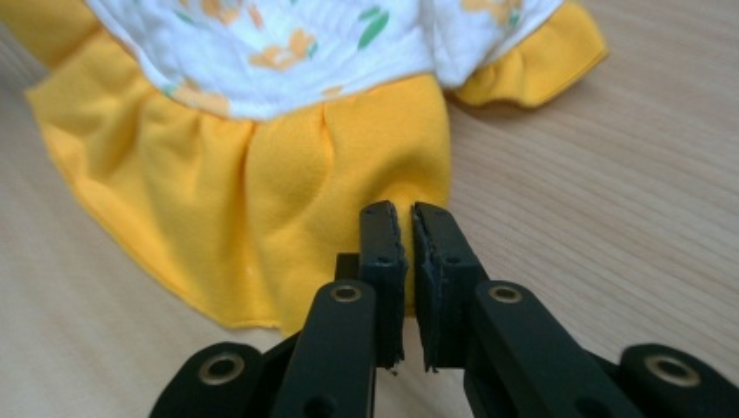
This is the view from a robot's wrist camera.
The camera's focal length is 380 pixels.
Any idea how far the skirt hem at x=410, y=157 is from the point at x=577, y=108?
Answer:
Somewhere around 10.9 centimetres.
How far off is the point at x=551, y=93 from the point at x=415, y=241?
Answer:
roughly 11.5 centimetres
Which has the larger distance to the camera, the point at x=577, y=108 or the skirt hem at x=410, y=157?
Answer:
The point at x=577, y=108 is further away.
More than 9 centimetres between the camera and the point at x=551, y=93?
Answer:
Yes.
Does the point at x=300, y=20 sit beyond the 7 centimetres mark from the camera?
Answer:
Yes.
Is the point at x=206, y=32 more in the foreground than the point at x=415, y=241?
Answer:
No.
